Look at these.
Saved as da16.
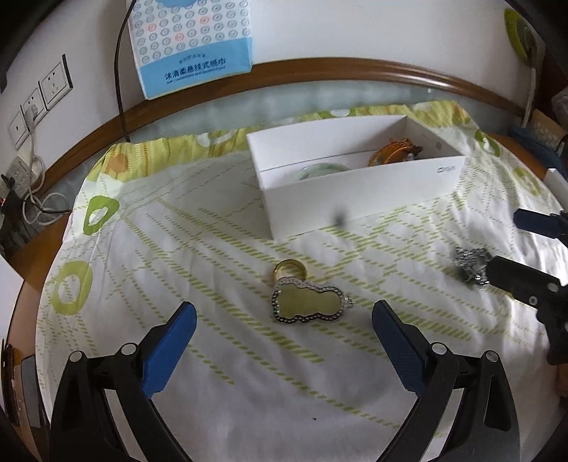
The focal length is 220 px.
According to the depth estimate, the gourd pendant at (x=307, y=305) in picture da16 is 120 mm from the camera.
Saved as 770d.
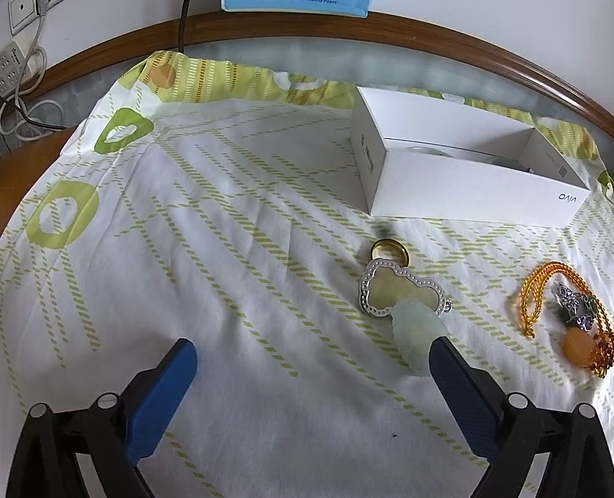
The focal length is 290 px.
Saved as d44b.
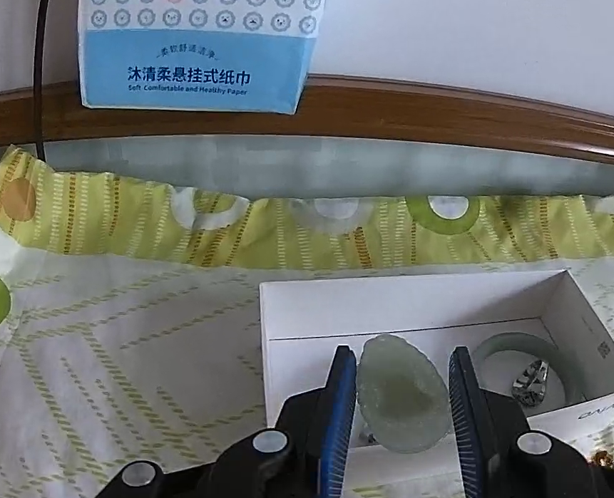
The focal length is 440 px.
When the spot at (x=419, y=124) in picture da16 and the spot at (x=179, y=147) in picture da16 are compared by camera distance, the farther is the spot at (x=179, y=147) in picture da16.
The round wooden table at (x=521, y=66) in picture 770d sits 242 mm from the camera.
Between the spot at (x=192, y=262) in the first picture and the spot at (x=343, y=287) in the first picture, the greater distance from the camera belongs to the spot at (x=192, y=262) in the first picture.
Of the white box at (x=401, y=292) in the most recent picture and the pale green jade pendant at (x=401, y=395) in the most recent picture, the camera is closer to the pale green jade pendant.
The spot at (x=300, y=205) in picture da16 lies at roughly 139 mm from the camera.
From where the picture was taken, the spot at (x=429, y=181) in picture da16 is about 147 mm away.
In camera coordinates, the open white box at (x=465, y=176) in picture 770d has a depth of 139 mm.
